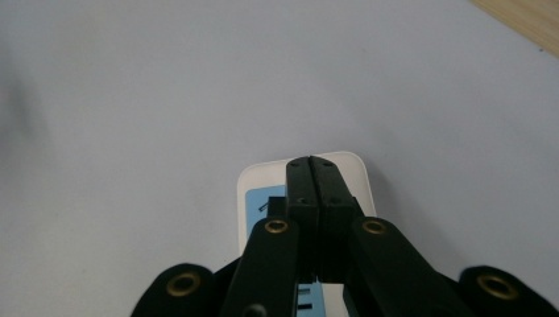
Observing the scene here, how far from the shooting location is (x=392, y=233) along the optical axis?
0.223ft

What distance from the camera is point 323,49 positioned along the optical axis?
21.5cm

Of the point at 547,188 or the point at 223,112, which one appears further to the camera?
the point at 223,112

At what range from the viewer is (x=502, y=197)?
0.15m

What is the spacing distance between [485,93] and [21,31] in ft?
1.41

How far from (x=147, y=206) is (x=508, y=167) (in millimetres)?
224

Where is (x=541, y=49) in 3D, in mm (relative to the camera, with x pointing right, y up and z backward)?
(167, 69, -182)

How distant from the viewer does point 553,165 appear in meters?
0.16

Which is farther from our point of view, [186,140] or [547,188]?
[186,140]

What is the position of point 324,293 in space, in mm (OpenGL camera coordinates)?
(21, -61, -128)

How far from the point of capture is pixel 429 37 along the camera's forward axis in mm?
200

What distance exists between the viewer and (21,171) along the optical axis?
9.00 inches

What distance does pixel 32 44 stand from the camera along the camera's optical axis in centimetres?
28.9

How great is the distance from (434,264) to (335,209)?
0.11 meters

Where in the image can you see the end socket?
[264,201]

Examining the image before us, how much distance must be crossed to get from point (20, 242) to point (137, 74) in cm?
15.2

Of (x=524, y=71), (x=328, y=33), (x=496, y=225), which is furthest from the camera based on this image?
(x=328, y=33)

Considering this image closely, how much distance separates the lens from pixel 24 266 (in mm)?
196
